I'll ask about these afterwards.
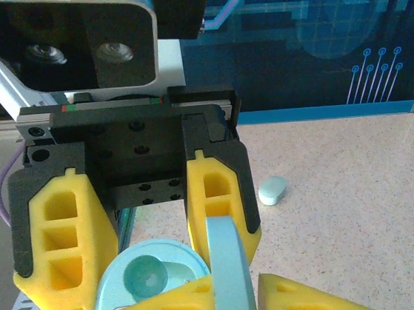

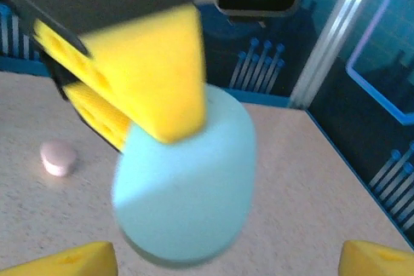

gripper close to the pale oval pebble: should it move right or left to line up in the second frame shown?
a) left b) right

a) left

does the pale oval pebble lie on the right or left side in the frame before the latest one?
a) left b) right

b) right

